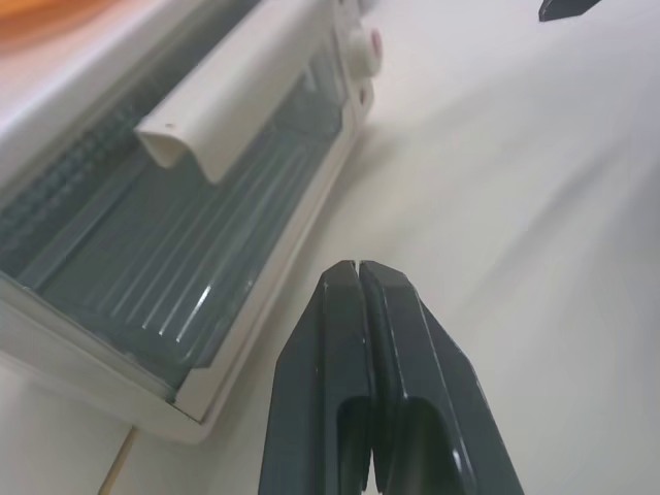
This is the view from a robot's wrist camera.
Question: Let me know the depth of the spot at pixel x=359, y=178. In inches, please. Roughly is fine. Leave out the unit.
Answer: 14

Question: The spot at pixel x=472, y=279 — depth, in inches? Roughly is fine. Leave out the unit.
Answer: 10

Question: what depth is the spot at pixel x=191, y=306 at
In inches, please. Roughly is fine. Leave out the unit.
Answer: 10

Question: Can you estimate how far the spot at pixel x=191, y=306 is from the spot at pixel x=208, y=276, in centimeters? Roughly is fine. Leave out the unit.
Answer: 2

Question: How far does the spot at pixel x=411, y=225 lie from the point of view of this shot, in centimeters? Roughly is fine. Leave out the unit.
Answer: 30

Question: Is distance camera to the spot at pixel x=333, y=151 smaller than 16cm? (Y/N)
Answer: N

